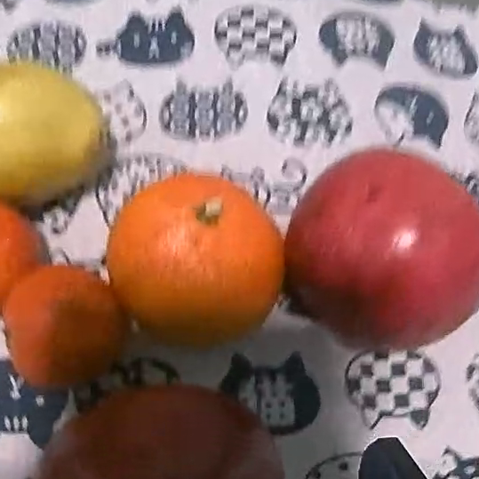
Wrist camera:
In the camera's frame, moving the yellow pear-like fruit at pixel column 18, row 132 to where the large orange at pixel column 195, row 252 is takes 2.5 inches right, 1.8 inches down and 0.7 inches back.
The photo shows the red apple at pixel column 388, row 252, relative to the yellow pear-like fruit at pixel column 18, row 132, on the right.
In this shot, the vertical image direction of the yellow pear-like fruit at pixel column 18, row 132 with respect to the red apple is up.
